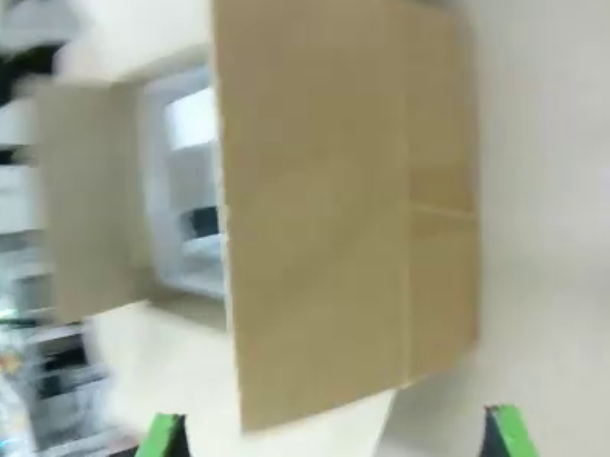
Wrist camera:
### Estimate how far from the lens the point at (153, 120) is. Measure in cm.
I'd say 59.0 centimetres.

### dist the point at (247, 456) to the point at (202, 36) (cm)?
Roughly 33.6 centimetres in a straight line.

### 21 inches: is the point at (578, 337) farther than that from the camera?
No

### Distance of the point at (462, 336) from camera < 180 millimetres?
No

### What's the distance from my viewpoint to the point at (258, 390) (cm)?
That's 26.4 centimetres.

